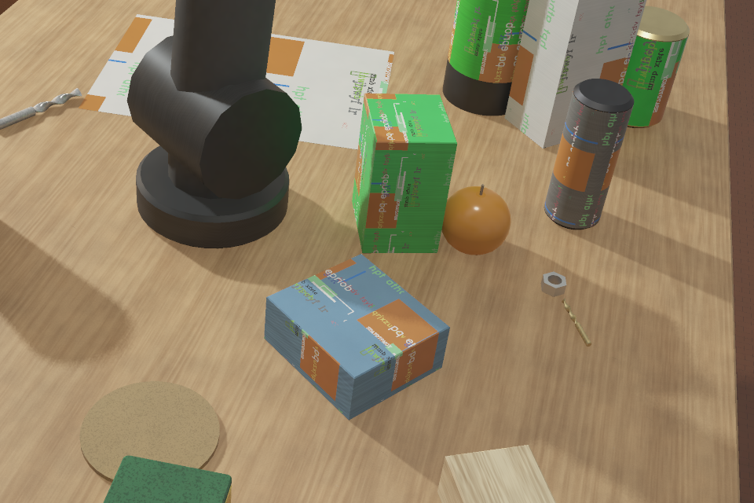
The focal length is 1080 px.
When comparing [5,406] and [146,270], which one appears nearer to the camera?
[5,406]

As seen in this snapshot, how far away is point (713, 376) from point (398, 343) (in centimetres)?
26.6

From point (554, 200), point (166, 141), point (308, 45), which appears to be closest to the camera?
point (166, 141)

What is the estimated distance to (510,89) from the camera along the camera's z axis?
112.5 centimetres

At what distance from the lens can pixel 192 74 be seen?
850 millimetres

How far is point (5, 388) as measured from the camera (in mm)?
774

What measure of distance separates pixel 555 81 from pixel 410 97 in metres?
0.199

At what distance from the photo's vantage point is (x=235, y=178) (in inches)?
34.91

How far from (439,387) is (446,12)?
639 millimetres

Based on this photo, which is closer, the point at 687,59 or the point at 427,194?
the point at 427,194

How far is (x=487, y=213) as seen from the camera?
91.5 centimetres

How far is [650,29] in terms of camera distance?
3.579ft

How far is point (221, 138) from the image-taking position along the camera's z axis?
33.54 inches

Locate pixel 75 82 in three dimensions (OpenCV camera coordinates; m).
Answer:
(-0.309, -0.173, 1.104)

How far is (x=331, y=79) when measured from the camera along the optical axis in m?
1.163

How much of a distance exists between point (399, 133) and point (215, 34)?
0.166 m

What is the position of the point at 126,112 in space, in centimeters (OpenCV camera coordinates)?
(-24.8, -13.8, 107.0)
